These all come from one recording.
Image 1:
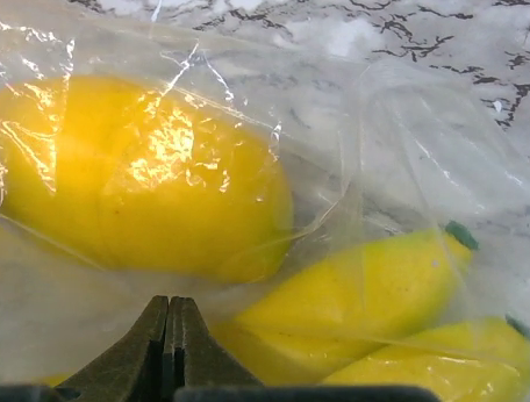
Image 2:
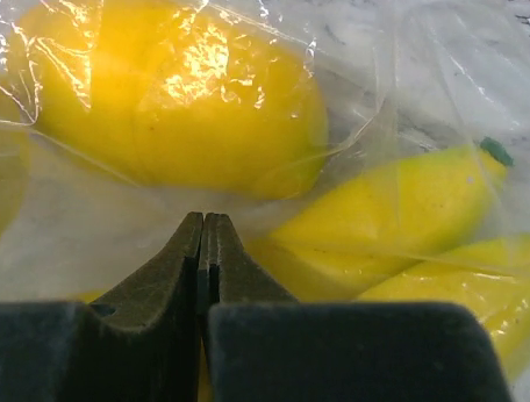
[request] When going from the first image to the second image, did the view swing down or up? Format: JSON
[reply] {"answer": "down"}
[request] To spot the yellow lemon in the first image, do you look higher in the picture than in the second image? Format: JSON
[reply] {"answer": "no"}
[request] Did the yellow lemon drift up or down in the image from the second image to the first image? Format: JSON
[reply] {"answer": "down"}
